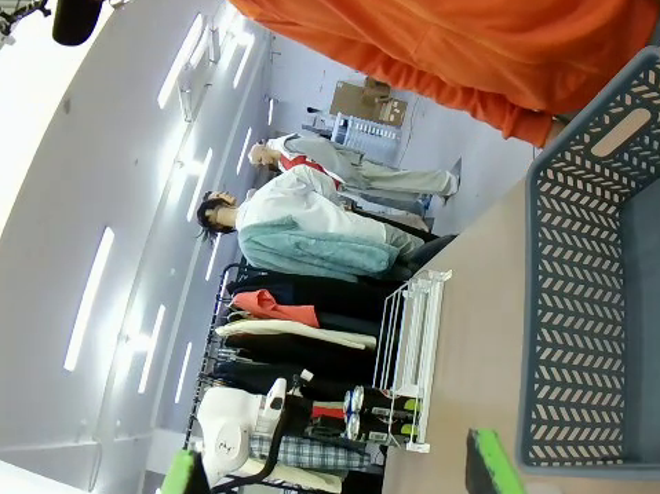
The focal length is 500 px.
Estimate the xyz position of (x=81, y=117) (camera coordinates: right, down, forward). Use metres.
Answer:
(-1.448, -0.771, 2.612)

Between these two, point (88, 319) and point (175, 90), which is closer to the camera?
point (88, 319)

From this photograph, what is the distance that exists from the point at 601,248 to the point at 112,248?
3.295m

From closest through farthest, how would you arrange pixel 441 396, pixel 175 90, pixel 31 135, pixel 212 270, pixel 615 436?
pixel 615 436, pixel 441 396, pixel 31 135, pixel 175 90, pixel 212 270

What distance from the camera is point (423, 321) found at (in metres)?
1.129

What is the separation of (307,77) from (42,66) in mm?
3704

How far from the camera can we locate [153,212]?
3825 millimetres

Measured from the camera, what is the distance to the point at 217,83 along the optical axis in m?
4.613

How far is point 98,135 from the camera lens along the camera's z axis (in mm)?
2837

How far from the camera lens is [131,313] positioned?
11.867 feet

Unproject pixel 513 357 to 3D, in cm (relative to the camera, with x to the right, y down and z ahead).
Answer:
(26.7, 15.9, 68.2)

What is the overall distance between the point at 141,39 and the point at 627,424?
3501 mm

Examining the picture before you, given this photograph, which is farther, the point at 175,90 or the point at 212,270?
the point at 212,270

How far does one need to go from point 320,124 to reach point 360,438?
5058 millimetres

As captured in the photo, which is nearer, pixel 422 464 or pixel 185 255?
pixel 422 464

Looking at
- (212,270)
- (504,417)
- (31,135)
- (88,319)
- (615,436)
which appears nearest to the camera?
(615,436)

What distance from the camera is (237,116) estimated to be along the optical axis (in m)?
5.197

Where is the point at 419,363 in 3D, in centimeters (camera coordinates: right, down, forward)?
(19.6, 25.5, 105.9)

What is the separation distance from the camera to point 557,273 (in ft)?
1.485

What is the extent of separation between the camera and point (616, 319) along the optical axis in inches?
17.79

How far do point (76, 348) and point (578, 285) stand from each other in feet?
10.225

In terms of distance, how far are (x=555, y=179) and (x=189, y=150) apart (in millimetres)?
4078

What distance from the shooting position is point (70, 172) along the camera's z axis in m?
2.609
